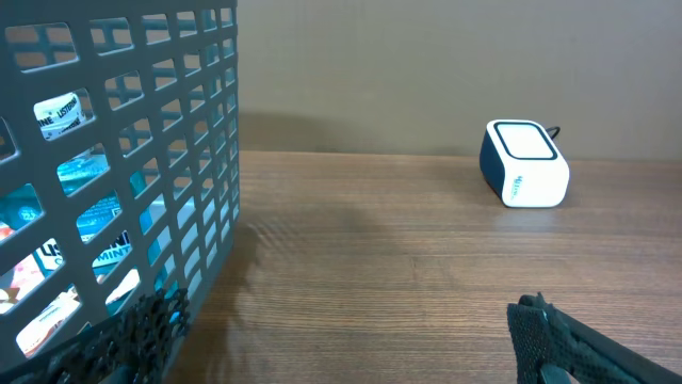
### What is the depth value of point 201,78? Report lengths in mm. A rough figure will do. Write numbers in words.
two hundred thirty millimetres

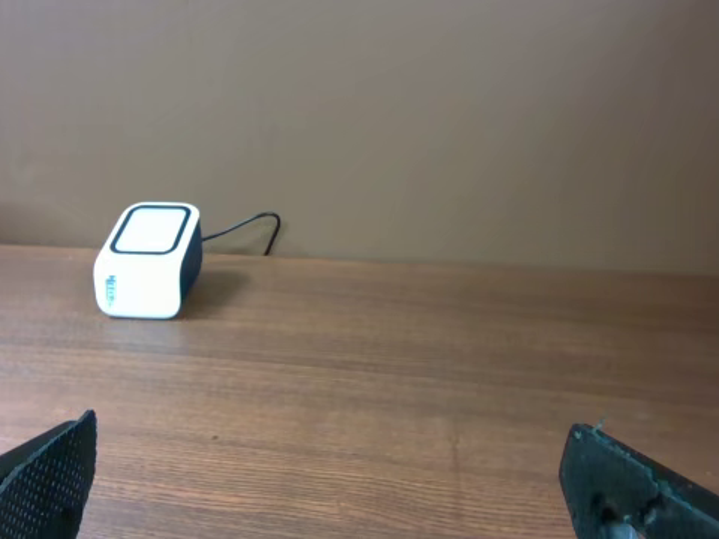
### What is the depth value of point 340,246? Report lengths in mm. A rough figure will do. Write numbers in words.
six hundred thirty-one millimetres

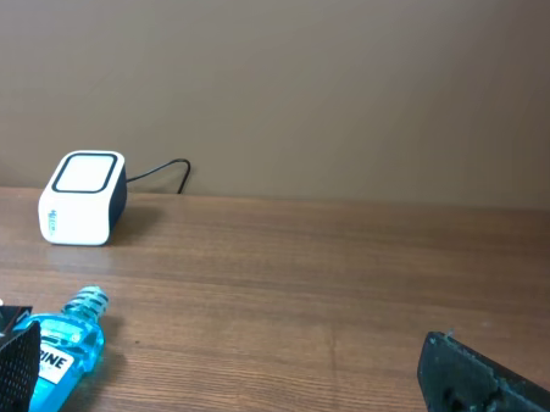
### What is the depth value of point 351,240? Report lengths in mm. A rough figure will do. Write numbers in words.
five hundred twenty-three millimetres

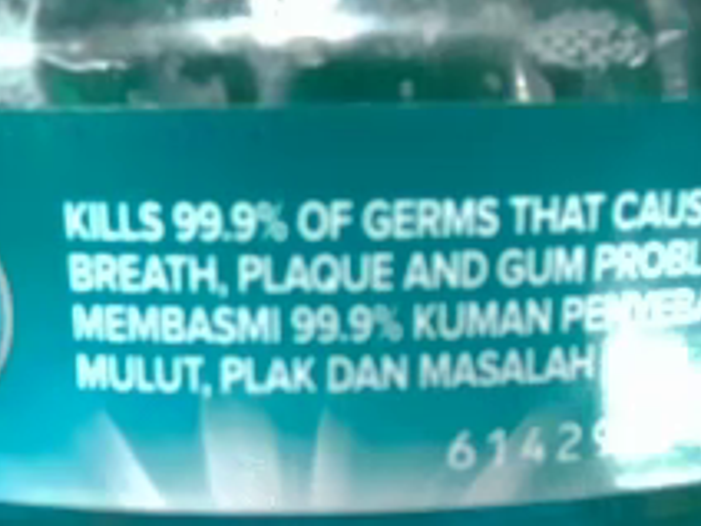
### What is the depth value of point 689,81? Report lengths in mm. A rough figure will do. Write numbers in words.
fifty-five millimetres

